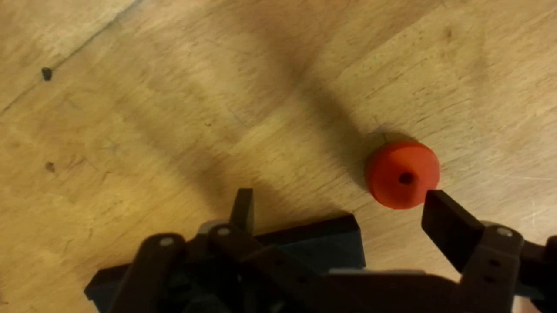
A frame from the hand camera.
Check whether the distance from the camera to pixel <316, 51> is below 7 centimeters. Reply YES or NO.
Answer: NO
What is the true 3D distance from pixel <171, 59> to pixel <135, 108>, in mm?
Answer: 30 millimeters
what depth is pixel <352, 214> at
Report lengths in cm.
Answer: 17.7 centimeters
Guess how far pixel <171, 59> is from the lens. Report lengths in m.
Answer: 0.143 meters
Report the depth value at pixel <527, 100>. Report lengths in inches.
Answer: 6.1 inches
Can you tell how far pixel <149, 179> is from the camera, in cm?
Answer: 16.4 centimeters
